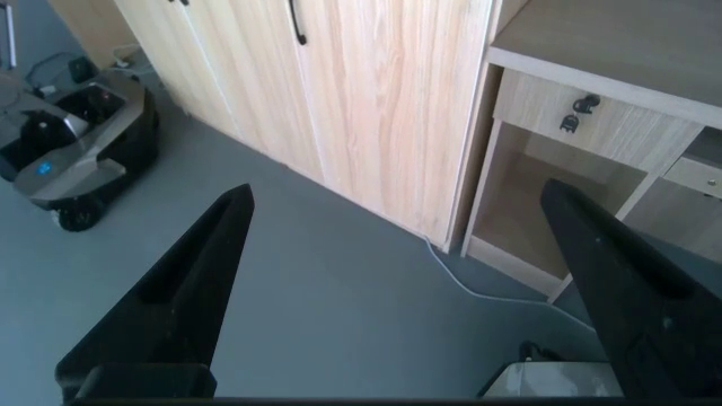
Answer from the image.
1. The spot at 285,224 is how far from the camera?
1254 millimeters
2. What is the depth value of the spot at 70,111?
1314 millimeters
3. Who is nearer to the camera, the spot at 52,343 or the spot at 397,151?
the spot at 397,151
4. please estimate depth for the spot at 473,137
750 millimeters
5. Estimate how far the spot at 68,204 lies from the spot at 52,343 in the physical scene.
429 millimeters
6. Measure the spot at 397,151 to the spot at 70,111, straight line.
1227 millimeters
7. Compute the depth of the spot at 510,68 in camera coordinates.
598 millimeters
